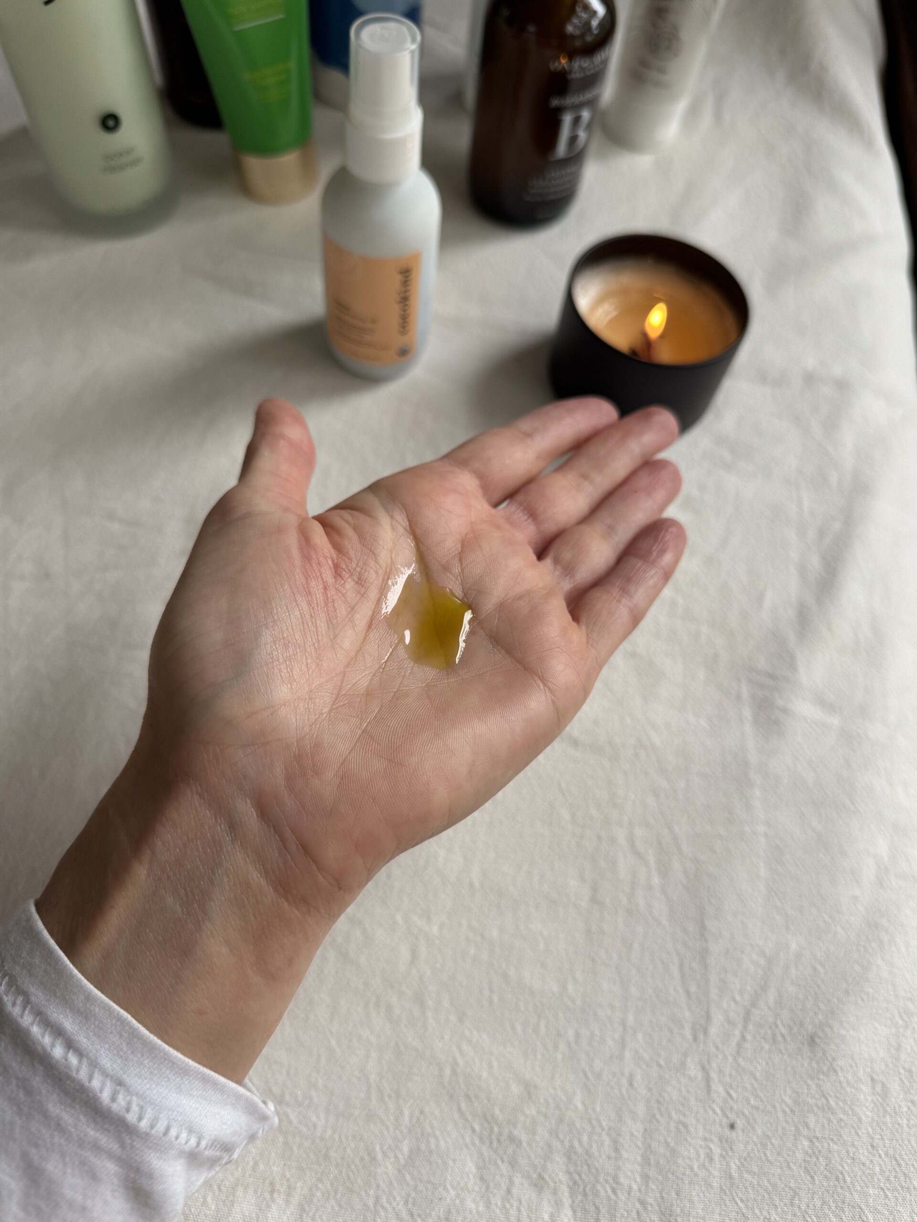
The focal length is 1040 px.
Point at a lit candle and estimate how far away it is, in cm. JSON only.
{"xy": [648, 326], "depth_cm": 40.2}
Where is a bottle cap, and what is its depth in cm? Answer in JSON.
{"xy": [384, 99], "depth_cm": 32.5}
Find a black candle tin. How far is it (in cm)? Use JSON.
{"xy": [627, 370], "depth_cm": 38.1}
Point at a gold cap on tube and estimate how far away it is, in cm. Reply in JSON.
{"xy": [279, 175], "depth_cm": 43.9}
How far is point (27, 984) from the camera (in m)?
0.266
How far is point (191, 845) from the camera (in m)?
0.281
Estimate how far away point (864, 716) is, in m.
0.359
